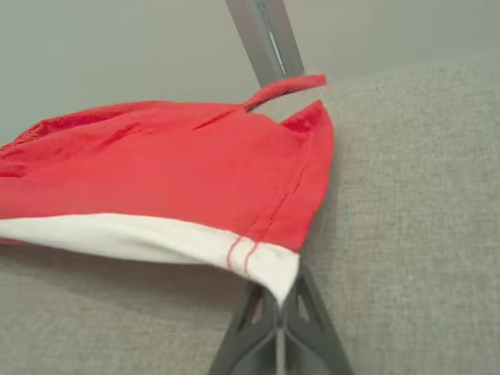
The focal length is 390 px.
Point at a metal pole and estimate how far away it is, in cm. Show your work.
Pixel: (255, 15)
Opposite edges: (233, 22), (284, 6)
Span in the image = √((284 − 233)² + (22 − 6)²) = 53 px
Actual span ≈ 6.6 cm
Distance from the camera = focal length × actual span ÷ span in the image = 390 × 6.6 ÷ 53 = 48.6 cm
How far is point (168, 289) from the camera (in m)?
0.160
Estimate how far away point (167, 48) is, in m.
0.514
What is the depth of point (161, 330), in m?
0.146
